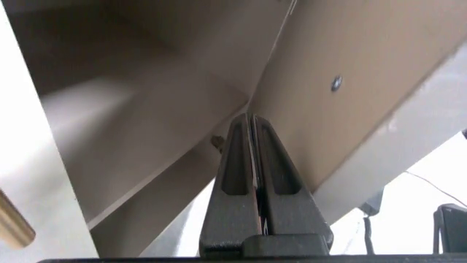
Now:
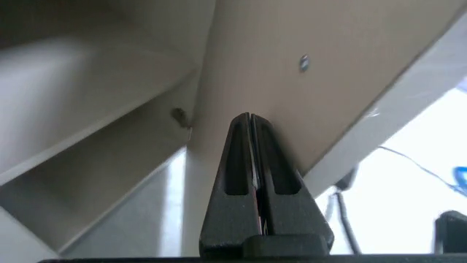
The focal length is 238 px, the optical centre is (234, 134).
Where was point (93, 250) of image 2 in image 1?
out of view
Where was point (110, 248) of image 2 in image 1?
out of view
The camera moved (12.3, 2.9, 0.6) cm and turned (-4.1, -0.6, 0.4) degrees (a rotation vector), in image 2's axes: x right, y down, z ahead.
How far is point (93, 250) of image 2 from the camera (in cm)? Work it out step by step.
Same point in image 1: out of view, so can't triangulate
Depth ≈ 58.2 cm
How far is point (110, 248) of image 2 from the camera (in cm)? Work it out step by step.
Same point in image 1: out of view, so can't triangulate
Depth ≈ 59.9 cm
